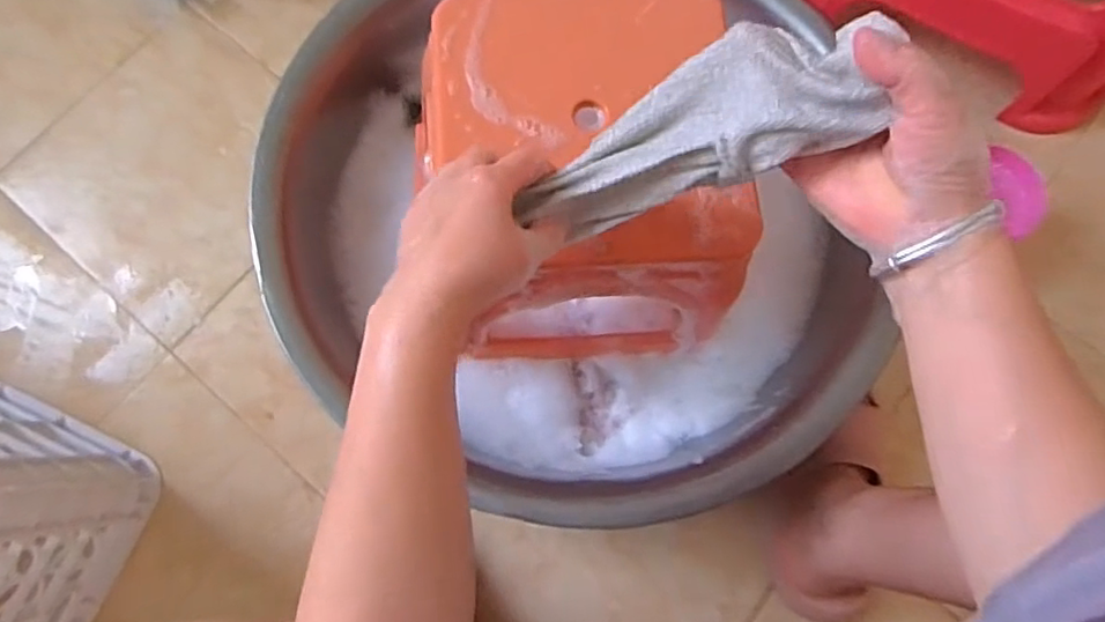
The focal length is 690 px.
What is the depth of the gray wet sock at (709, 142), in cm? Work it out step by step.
Edges: (515, 217), (881, 87)
Actual size ≈ 20.7 cm
Size in the image = √((881 − 515)² + (217 − 87)²) = 388 px
Depth = focal length × actual size ÷ size in the image = 690 × 20.7 ÷ 388 = 36.8 cm
